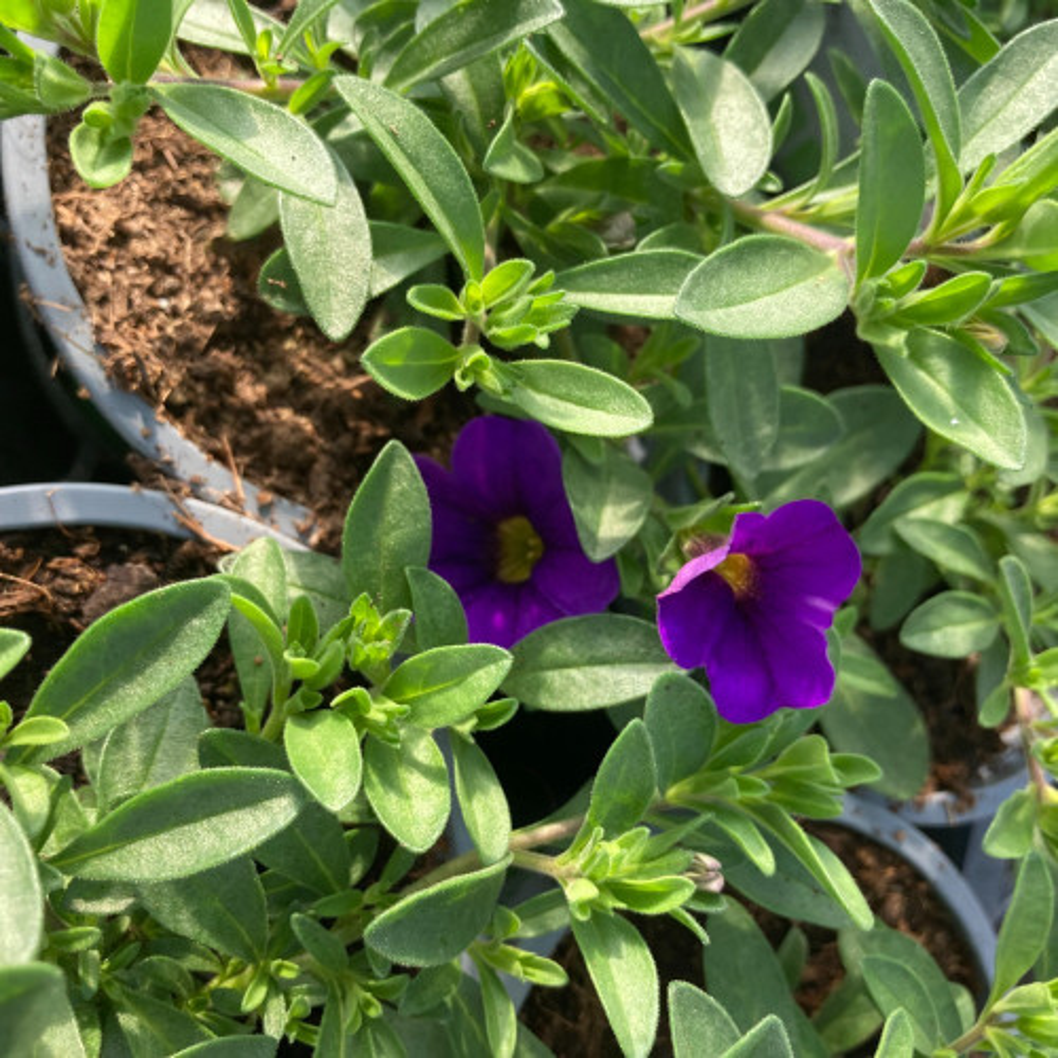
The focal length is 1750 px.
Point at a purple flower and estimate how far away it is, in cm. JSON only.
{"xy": [511, 532], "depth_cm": 28.8}
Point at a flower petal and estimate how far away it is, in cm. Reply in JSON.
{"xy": [506, 612], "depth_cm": 27.9}
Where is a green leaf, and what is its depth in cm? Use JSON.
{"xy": [185, 826], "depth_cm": 21.0}
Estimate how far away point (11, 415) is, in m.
0.288
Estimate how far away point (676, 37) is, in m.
0.268
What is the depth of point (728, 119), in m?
0.256
